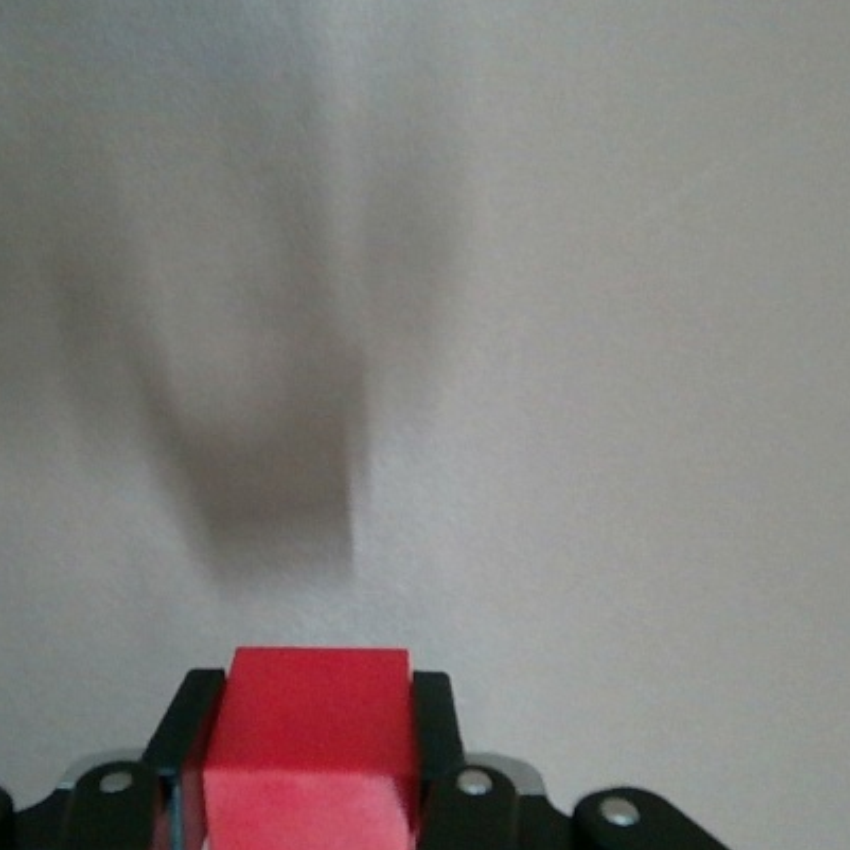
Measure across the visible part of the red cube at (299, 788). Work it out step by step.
Physical size ≈ 3.3 cm
Endpoints: (204, 788), (414, 788)
Size in pixels = 414 - 204 = 210 px
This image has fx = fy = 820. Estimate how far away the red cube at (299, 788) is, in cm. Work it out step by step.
Depth = focal length × physical size / size in pixels = 820 × 3.3 / 210 = 12.9 cm
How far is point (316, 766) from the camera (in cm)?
13.1
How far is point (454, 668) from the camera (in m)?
0.227
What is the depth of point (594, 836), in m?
0.105
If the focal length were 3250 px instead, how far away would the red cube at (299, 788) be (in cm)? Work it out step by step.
Depth = focal length × physical size / size in pixels = 3250 × 3.3 / 210 = 51.1 cm
